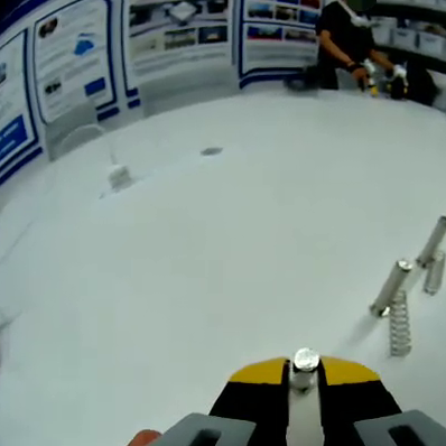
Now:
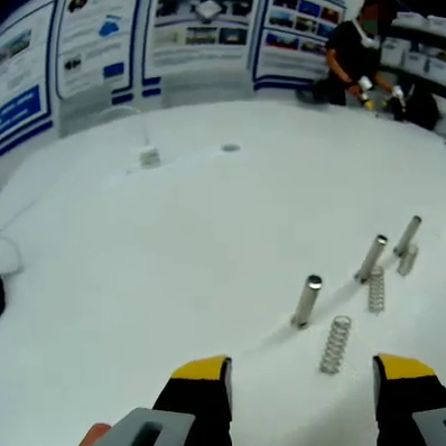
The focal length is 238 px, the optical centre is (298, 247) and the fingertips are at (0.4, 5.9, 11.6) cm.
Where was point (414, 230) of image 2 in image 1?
[441, 233]
